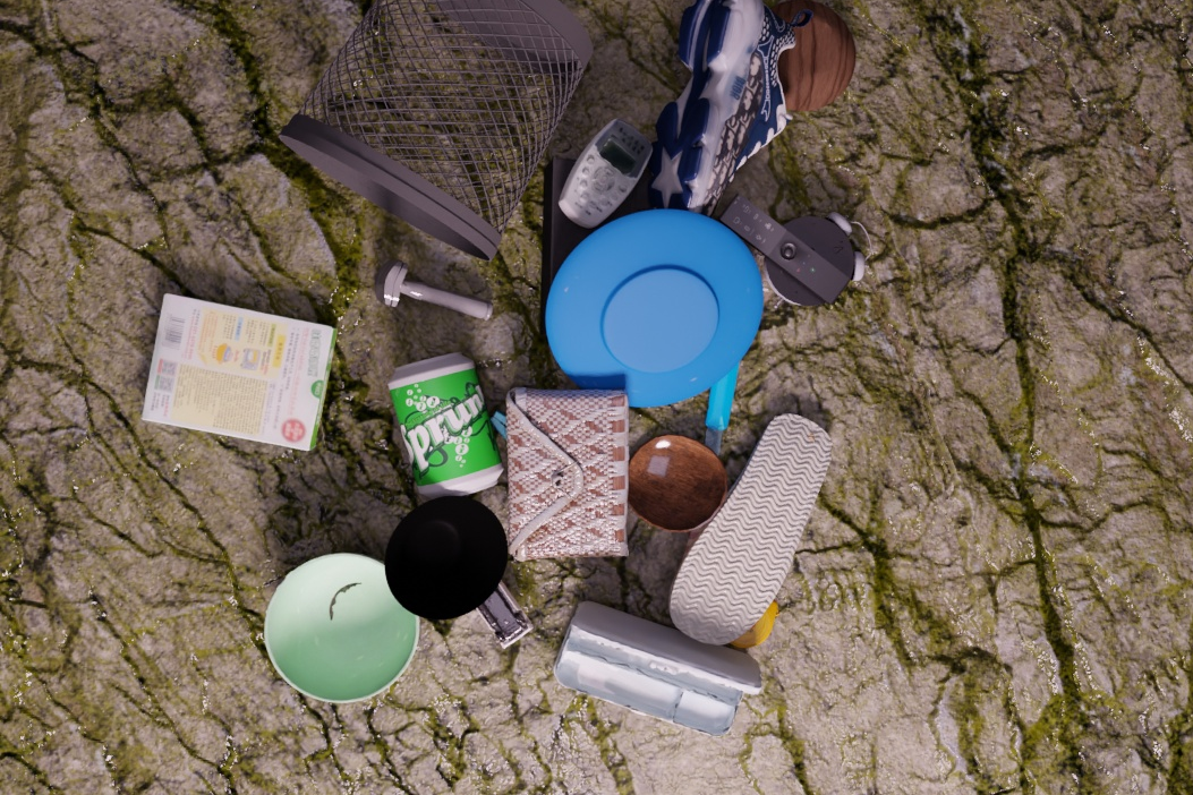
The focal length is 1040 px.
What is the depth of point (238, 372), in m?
1.052
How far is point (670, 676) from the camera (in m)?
1.036
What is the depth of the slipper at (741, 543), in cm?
111.6
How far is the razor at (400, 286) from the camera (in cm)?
106.9
